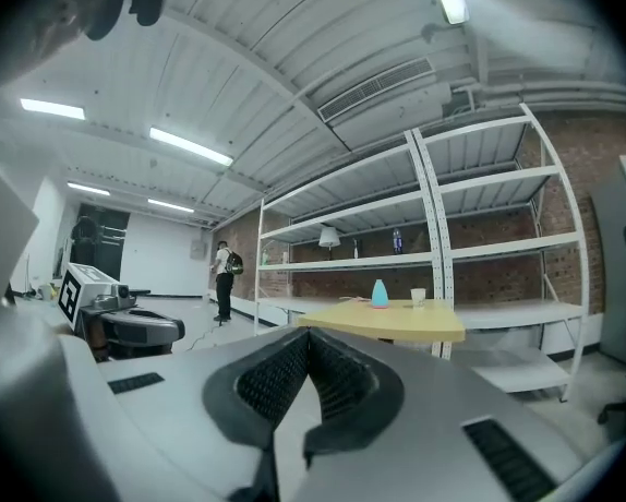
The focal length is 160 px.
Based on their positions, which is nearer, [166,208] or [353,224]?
[353,224]

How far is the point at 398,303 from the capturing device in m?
0.847

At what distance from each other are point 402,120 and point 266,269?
234.5 centimetres

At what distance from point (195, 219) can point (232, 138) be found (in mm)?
4093

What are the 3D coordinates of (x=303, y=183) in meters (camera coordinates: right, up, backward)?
(-0.163, 1.186, -2.783)

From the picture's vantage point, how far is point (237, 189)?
11.385 feet

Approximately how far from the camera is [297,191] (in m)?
1.782

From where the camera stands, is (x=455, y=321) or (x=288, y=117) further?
(x=288, y=117)

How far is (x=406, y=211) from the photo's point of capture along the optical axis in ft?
4.171

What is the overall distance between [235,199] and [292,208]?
2538 mm

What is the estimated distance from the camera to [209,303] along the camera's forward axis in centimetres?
430.4

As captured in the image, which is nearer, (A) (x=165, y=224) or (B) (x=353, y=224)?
(B) (x=353, y=224)

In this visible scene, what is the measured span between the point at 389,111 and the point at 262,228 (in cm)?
208.0

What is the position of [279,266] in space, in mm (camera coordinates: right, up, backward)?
(-366, -176, -1793)

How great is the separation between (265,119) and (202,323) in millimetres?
3482

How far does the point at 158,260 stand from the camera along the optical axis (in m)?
4.082

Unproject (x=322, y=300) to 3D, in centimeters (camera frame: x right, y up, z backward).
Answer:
(10.9, -58.5, -190.4)

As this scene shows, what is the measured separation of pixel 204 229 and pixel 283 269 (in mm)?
5206

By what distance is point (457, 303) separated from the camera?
1.181 meters

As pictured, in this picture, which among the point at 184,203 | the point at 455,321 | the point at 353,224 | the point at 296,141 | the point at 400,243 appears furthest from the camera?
the point at 184,203

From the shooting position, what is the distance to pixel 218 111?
1.505 metres

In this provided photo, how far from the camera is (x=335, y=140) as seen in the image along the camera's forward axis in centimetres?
191.3

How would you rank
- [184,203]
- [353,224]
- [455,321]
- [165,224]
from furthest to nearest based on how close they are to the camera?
[165,224]
[184,203]
[353,224]
[455,321]
